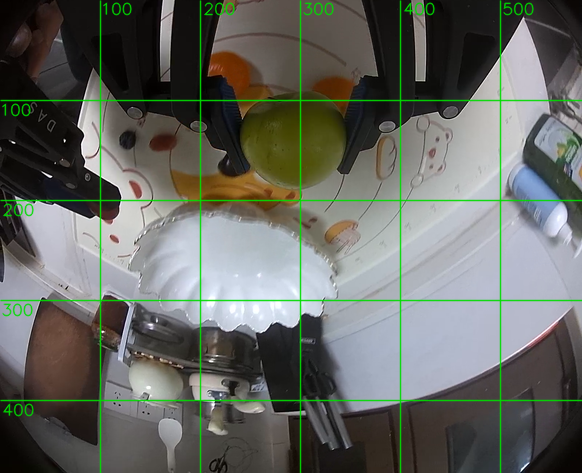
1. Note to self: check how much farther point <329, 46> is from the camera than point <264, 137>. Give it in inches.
~2.6 inches
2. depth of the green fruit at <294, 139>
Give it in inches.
~3.1 inches
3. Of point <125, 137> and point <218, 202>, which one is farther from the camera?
point <218, 202>
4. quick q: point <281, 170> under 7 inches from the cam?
yes
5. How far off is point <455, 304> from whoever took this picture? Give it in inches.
~11.9 inches
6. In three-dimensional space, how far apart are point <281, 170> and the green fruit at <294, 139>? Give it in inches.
~0.6 inches
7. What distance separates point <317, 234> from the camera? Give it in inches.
~12.1 inches
